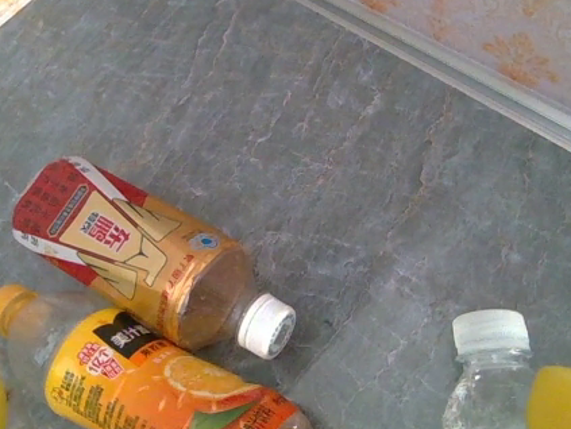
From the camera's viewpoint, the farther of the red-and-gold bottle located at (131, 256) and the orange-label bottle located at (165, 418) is the red-and-gold bottle.
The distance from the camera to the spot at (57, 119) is 17.2in.
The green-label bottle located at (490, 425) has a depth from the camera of 8.6in.
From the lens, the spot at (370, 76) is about 14.6in away.
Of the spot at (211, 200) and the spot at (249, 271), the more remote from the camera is the spot at (211, 200).
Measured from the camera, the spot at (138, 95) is 16.7in away.
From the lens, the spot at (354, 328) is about 11.8in away.
